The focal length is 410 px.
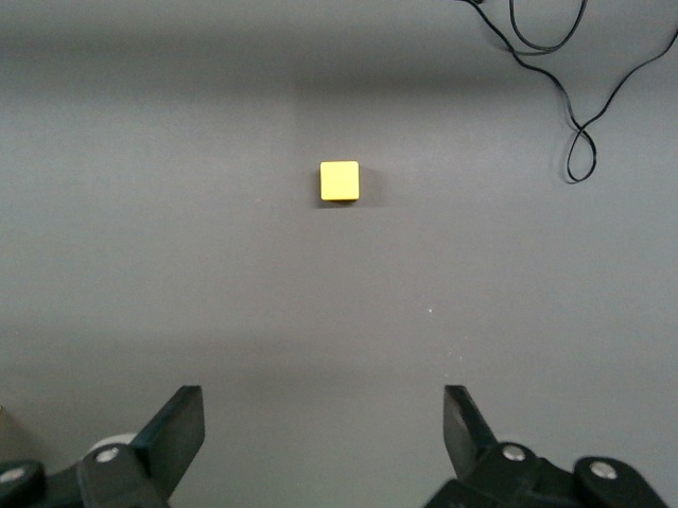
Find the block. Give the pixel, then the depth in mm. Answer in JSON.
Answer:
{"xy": [341, 179], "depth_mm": 545}

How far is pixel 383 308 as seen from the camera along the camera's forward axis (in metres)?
0.61

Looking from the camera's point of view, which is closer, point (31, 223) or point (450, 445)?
point (450, 445)

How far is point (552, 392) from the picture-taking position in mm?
606

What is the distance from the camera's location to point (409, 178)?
589mm

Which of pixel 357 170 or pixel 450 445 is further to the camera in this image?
pixel 357 170

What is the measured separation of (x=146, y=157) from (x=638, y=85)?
2.316 ft

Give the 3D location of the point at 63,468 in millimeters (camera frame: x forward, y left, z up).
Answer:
(657, 444, -345)

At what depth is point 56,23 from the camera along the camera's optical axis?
1.952ft

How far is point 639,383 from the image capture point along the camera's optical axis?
59.8 cm

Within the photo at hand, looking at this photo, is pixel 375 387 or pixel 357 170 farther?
pixel 375 387

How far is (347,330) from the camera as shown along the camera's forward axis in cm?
61.3

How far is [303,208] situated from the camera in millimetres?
600

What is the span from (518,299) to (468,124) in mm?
263

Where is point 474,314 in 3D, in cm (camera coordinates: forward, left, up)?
(60.1, -20.0, -8.9)

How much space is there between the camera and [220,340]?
0.62 meters

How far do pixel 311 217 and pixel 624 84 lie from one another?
47.5 cm

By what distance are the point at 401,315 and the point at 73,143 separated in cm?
55.0
